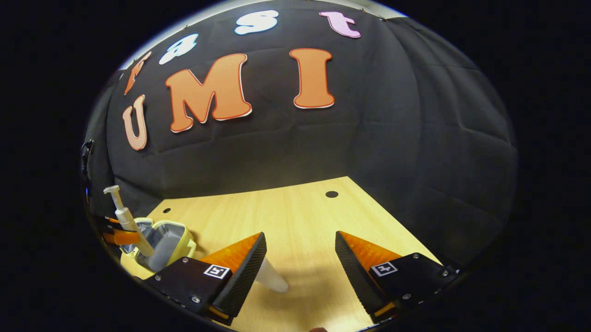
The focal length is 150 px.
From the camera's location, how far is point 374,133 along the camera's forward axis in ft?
2.007

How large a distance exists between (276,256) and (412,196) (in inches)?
28.10

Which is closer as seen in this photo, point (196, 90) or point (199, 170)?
point (196, 90)

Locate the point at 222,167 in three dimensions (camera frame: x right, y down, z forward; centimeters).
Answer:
(-31.6, -1.5, 58.5)

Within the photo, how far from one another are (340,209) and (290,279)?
0.319m

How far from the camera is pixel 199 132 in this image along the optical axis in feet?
1.567

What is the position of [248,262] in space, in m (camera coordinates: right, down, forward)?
(-0.036, 0.079, 0.087)

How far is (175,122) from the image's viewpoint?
0.416 m

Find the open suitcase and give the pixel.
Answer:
(173,240)

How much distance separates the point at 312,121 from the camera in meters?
0.556

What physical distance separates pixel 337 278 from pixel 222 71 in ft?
2.584

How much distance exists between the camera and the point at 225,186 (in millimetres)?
638

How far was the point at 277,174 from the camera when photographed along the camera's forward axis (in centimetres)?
65.7

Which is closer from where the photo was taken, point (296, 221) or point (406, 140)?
point (296, 221)

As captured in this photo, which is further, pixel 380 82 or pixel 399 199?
pixel 399 199

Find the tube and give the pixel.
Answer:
(272, 279)

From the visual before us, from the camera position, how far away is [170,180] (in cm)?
54.2

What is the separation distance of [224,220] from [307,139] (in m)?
0.494

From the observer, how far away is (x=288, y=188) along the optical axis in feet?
2.231
